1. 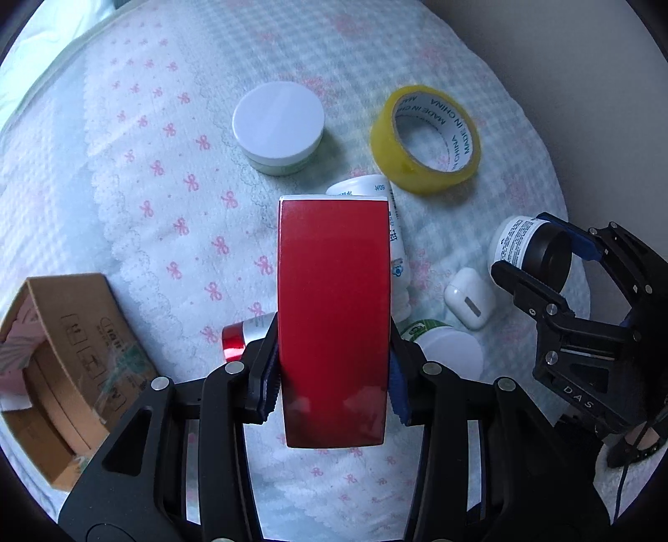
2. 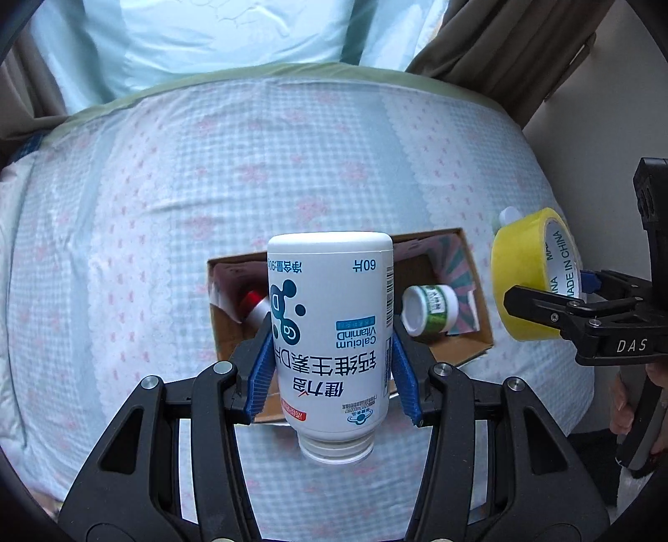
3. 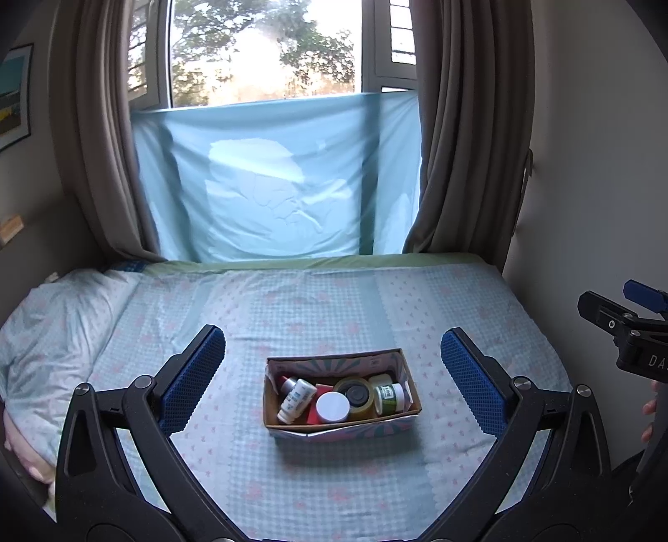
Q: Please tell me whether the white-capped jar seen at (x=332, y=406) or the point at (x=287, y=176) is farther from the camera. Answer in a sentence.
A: Comparing how far the white-capped jar seen at (x=332, y=406) and the point at (x=287, y=176) are from the camera, the farther is the point at (x=287, y=176).
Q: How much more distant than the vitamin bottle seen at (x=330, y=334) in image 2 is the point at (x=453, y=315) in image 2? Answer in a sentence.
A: With the vitamin bottle seen at (x=330, y=334) in image 2 set to zero depth, the point at (x=453, y=315) in image 2 sits at 23.0 cm.
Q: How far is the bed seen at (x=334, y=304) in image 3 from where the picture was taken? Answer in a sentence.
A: The z-distance from the camera to the bed seen at (x=334, y=304) in image 3 is 81.5 cm.
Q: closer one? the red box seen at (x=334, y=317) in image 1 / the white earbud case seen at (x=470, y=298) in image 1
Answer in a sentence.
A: Of the white earbud case seen at (x=470, y=298) in image 1 and the red box seen at (x=334, y=317) in image 1, the one nearer the lens is the red box.
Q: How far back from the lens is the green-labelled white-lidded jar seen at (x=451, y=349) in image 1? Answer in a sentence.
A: The camera is separated from the green-labelled white-lidded jar seen at (x=451, y=349) in image 1 by 17.7 cm.
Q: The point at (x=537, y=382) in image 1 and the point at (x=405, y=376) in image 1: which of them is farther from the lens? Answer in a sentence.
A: Of the two, the point at (x=537, y=382) in image 1 and the point at (x=405, y=376) in image 1, the farther is the point at (x=537, y=382) in image 1.
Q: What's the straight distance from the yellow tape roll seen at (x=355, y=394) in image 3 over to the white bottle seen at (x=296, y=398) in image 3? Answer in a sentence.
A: The yellow tape roll seen at (x=355, y=394) in image 3 and the white bottle seen at (x=296, y=398) in image 3 are 13.3 cm apart.
